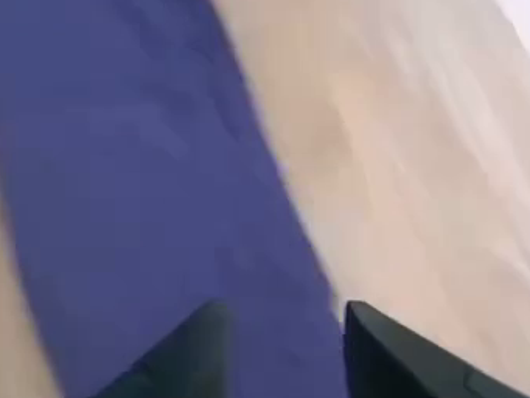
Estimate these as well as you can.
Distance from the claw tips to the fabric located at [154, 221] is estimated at 5in.
